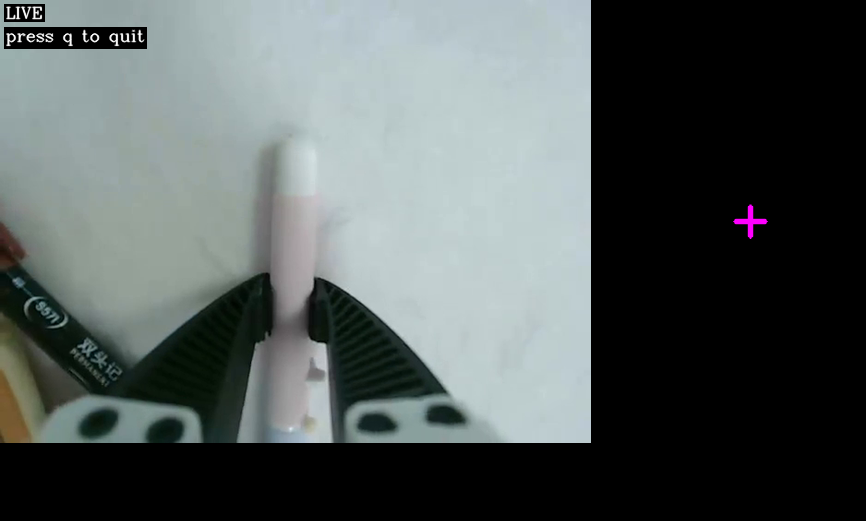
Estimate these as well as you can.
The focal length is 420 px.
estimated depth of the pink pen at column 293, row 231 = 0.119 metres
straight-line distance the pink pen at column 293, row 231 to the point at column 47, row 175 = 0.069 metres
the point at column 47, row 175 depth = 0.115 metres
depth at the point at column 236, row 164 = 0.117 metres
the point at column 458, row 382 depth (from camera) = 0.129 metres
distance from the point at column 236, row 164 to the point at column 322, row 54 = 0.037 metres
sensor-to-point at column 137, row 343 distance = 0.125 metres
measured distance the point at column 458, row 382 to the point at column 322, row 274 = 0.054 metres
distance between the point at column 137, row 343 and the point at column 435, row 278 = 0.091 metres
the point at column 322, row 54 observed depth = 0.111 metres
